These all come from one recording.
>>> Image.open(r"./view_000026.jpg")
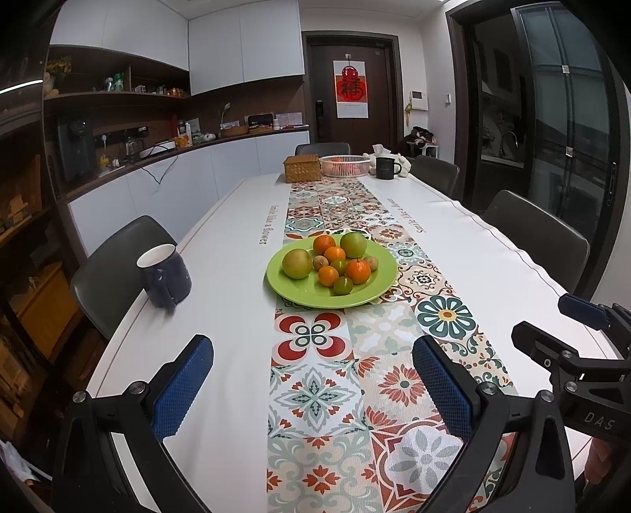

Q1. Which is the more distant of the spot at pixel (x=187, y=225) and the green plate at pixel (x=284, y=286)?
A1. the spot at pixel (x=187, y=225)

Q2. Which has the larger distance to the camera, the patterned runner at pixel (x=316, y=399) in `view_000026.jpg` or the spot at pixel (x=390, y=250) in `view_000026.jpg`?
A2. the spot at pixel (x=390, y=250) in `view_000026.jpg`

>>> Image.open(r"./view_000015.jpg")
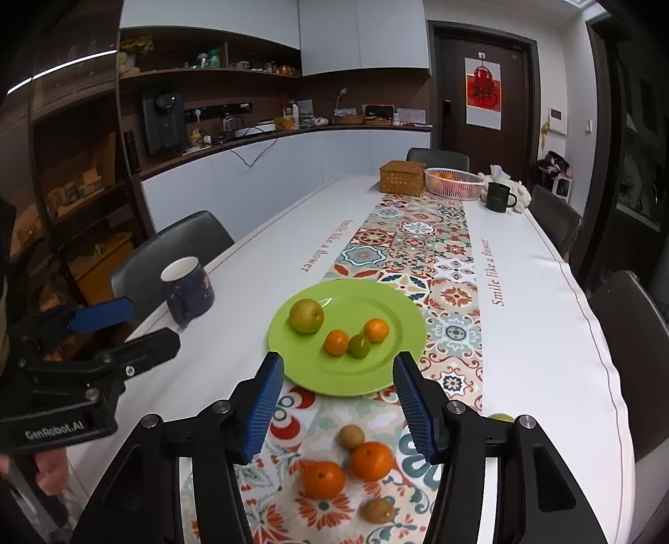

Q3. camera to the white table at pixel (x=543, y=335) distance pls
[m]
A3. 0.323 meters

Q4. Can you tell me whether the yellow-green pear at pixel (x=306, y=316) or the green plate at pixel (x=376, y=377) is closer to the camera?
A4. the green plate

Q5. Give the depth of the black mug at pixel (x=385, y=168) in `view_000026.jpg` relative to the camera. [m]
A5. 0.972 meters

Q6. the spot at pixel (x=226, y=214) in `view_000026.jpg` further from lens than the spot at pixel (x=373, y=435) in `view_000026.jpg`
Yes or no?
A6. yes

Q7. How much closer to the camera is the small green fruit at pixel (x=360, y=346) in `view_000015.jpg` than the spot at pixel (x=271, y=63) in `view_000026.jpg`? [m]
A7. 1.137 meters

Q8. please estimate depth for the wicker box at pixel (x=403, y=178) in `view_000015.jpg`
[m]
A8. 0.867 meters

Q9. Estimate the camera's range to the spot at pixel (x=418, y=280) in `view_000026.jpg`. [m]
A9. 0.384 meters

